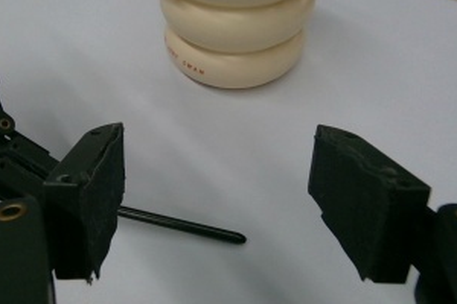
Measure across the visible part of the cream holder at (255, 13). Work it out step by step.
Physical size ~ 9.0 cm
Edges: (163, 13), (309, 13)
Apparent size = 309 - 163 = 146 px
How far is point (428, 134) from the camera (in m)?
0.202
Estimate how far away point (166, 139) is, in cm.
21.4
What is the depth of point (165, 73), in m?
0.252
